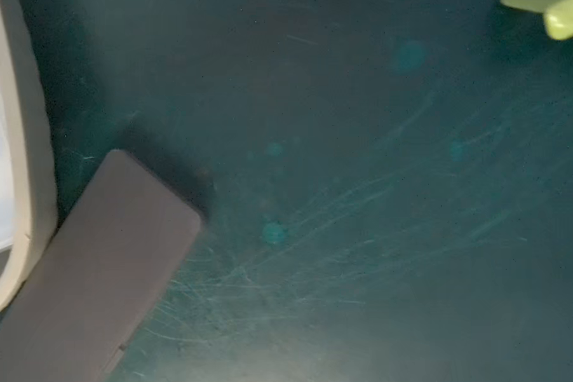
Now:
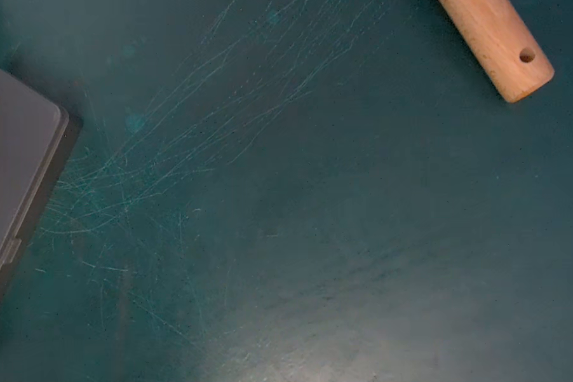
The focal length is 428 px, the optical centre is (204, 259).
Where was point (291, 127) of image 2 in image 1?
[458, 276]
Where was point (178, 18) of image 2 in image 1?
[342, 124]
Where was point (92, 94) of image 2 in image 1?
[224, 190]
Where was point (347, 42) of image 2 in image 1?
[537, 196]
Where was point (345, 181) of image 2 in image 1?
[510, 345]
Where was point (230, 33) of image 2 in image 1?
[402, 156]
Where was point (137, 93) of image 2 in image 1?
[280, 200]
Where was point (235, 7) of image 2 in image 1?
[412, 127]
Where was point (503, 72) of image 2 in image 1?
out of view
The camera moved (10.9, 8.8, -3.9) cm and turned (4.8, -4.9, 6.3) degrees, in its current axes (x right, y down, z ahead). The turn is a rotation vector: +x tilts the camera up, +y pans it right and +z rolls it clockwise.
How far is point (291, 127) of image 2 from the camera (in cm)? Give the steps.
Same point in image 1: (458, 276)
Lens distortion: small, but non-square pixels can throw off triangulation
Depth ~ 26.5 cm
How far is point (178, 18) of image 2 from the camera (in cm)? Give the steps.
Same point in image 1: (342, 124)
Lens distortion: small, but non-square pixels can throw off triangulation
Depth ~ 28.3 cm
